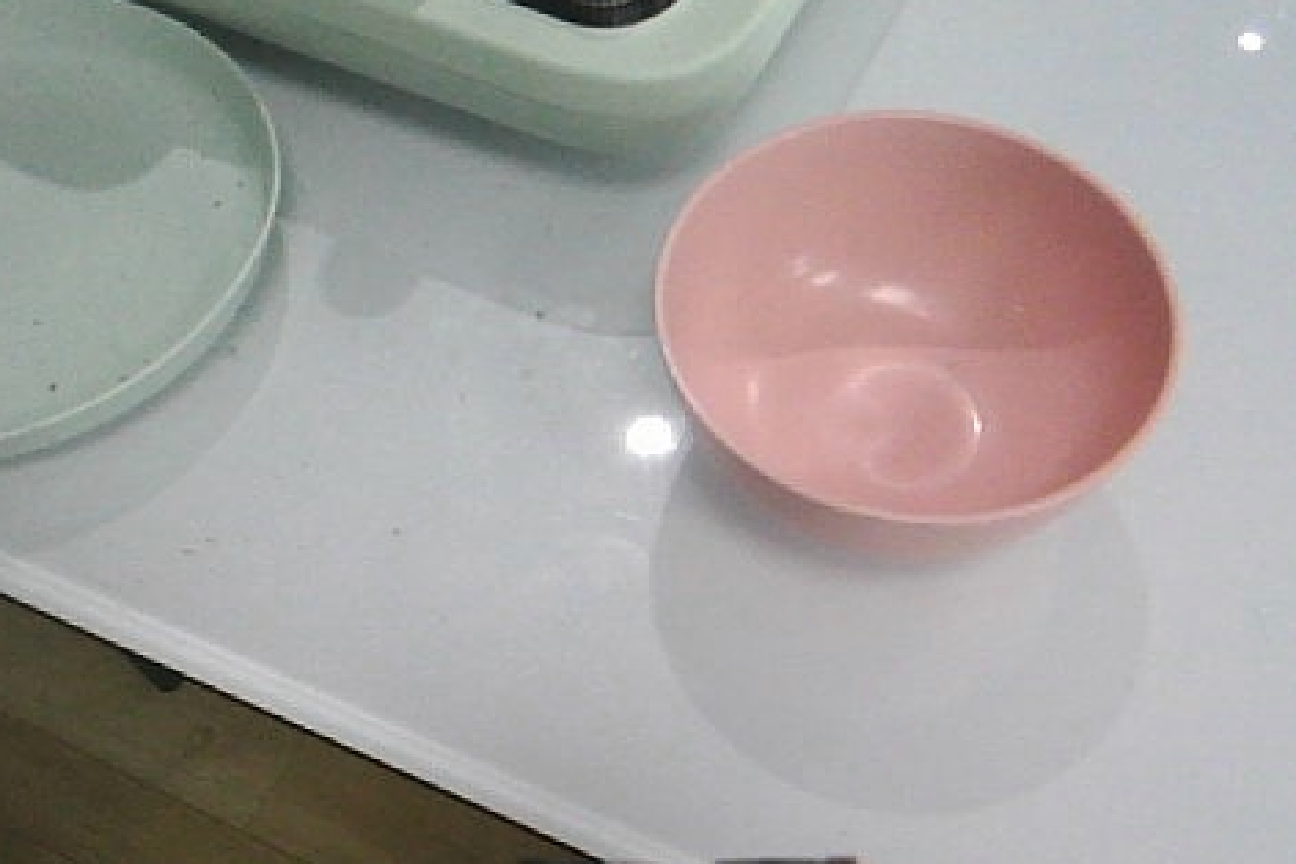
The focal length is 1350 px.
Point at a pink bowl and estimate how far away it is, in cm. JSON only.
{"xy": [920, 320], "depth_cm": 40.7}
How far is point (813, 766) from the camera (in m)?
0.35
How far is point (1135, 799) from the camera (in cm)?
35.1
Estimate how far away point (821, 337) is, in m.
0.40
